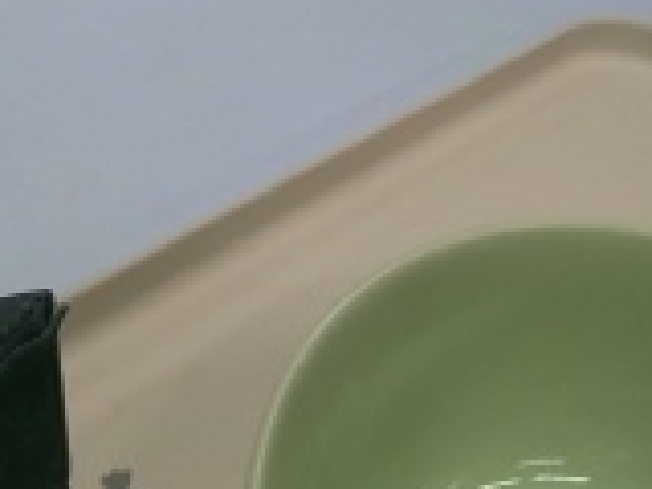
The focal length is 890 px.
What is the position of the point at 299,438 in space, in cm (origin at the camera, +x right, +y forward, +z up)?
(-0.4, 13.0, -2.9)

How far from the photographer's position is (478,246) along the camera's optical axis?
152 mm

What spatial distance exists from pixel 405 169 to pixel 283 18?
0.089 m

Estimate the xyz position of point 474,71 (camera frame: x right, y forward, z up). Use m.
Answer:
(0.051, 0.310, 0.060)

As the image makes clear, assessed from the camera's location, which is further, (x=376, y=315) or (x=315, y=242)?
(x=315, y=242)

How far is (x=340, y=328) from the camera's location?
5.34 inches

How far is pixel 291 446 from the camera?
0.127m

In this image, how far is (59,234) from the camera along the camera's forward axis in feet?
0.763

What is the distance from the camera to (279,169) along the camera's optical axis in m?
0.261

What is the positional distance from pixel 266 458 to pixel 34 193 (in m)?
0.150

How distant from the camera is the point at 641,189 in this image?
27.2cm

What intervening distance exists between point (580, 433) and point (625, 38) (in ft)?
0.632

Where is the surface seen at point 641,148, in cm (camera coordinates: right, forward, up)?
(10.2, 28.7, 3.1)

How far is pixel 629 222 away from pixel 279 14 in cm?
14.3

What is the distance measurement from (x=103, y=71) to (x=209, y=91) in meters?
0.035

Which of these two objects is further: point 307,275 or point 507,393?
point 307,275

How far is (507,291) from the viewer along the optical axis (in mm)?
159

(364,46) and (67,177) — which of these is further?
(364,46)

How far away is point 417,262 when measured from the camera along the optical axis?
14.6 cm

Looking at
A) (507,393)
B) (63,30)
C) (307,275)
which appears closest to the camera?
(507,393)

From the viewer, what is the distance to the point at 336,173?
0.821ft

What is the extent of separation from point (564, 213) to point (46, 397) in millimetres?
195

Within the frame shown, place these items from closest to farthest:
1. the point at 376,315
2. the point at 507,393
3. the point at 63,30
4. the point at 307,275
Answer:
the point at 376,315
the point at 507,393
the point at 307,275
the point at 63,30
